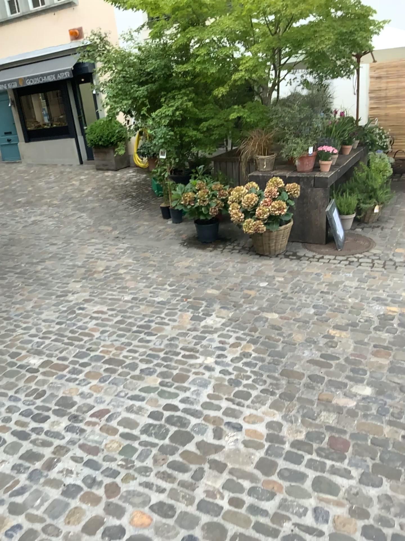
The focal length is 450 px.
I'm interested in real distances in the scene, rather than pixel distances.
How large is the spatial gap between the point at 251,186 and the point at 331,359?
2.43 meters

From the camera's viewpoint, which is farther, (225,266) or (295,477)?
(225,266)

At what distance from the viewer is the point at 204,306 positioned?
3617mm

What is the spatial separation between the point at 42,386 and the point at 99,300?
4.10 feet

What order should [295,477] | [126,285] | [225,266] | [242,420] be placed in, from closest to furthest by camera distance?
[295,477] < [242,420] < [126,285] < [225,266]

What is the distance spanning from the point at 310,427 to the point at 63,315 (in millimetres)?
2227

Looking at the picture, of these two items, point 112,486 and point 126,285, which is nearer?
point 112,486

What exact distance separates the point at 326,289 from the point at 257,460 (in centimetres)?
204

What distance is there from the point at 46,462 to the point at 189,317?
1.57 m

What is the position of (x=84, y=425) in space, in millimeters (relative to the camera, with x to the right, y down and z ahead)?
(-610, 833, 2346)

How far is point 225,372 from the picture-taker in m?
2.72

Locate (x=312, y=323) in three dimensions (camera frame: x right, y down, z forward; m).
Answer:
(0.79, 0.42, 3.22)

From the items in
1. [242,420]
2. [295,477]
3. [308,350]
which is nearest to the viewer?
[295,477]

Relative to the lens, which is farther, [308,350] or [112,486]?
[308,350]

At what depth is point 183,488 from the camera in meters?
1.91

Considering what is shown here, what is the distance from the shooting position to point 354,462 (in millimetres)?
1987

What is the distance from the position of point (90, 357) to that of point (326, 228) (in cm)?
301

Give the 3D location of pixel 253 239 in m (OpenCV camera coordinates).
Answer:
(0.55, -0.27, 4.79)

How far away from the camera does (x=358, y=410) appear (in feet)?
7.58

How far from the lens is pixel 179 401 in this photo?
8.11ft

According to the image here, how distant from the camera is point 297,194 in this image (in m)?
4.86

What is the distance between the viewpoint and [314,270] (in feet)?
13.9

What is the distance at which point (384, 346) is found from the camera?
2.86 metres
